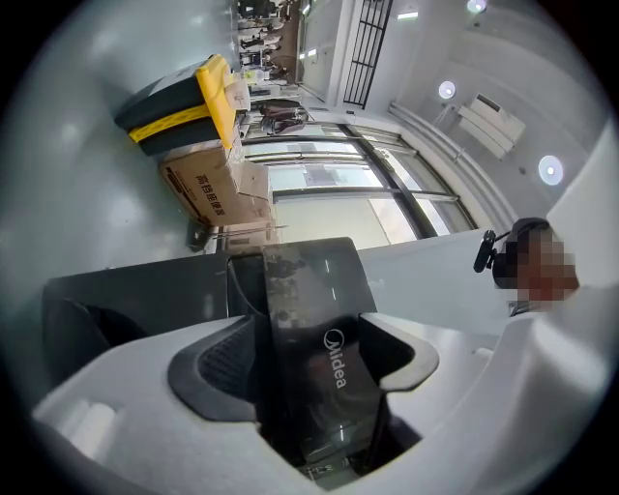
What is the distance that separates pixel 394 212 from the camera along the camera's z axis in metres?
1.807

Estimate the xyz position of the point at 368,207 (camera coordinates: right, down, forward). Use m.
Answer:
(0.781, -0.485, 1.784)

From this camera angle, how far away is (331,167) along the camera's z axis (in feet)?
6.851

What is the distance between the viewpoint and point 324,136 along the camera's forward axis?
99.98 inches

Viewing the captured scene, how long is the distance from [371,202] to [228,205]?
170.0 centimetres

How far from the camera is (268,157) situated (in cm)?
201.1

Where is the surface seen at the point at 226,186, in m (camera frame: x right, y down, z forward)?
(-0.560, -0.402, 0.885)

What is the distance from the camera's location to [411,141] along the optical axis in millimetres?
3163

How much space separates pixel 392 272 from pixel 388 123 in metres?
4.626

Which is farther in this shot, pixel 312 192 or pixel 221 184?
pixel 312 192

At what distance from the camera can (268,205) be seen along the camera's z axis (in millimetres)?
1126

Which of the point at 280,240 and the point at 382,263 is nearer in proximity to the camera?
the point at 382,263

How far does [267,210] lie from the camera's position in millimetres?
1164

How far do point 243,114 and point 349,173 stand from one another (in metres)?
2.722

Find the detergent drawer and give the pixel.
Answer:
(309,320)

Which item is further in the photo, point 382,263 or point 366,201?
point 366,201

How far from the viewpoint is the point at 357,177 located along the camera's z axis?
81.18 inches

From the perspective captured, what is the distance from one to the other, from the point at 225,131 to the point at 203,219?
2.735ft
